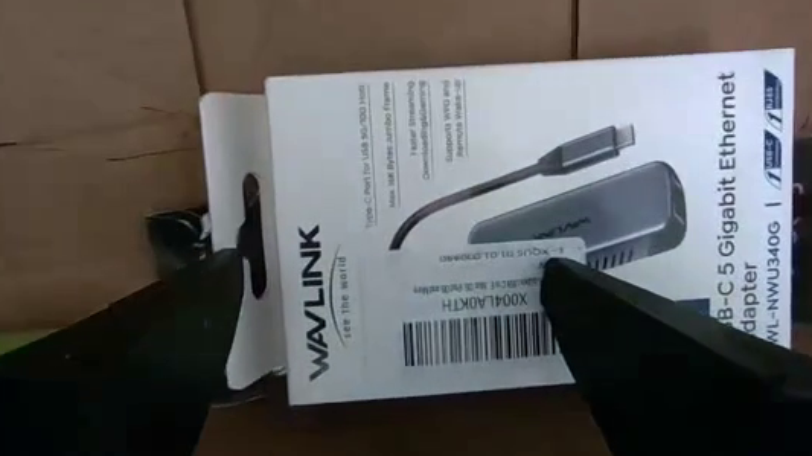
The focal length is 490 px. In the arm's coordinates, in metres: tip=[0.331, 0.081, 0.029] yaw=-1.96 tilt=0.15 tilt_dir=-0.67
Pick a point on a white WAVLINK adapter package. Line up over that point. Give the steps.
White WAVLINK adapter package: at (498, 220)
Spot straight below the gripper: (395, 280)
Gap right in the image: about 0.023 m
Gap up in the image: about 0.014 m
Image right, in the arm's axes = (cos(yaw), sin(yaw)) = (cos(-1.96), sin(-1.96)) = (-0.379, -0.925)
Image up, in the arm's axes = (-sin(yaw), cos(yaw)) = (0.925, -0.379)
Move = gap right * image right + gap up * image up = 0.023 * (-0.379, -0.925) + 0.014 * (0.925, -0.379) = (0.004, -0.027) m
Target = tip + move = (0.331, 0.081) + (0.004, -0.027) = (0.335, 0.054) m
Distance to move = sqrt(0.004^2 + (-0.027)^2) = 0.027 m
Lined up already (within 0.02 m)? 0.027 >= 0.02, so no
